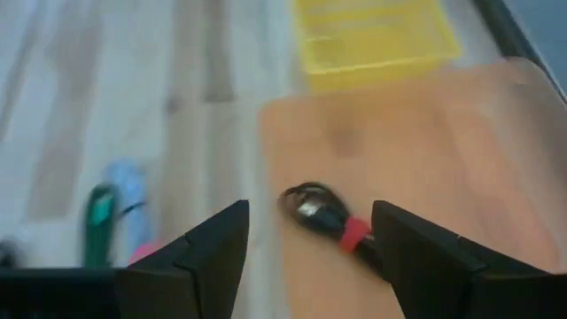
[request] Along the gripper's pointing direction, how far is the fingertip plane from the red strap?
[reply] approx. 109 mm
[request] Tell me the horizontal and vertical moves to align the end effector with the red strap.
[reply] right 49 mm; down 81 mm
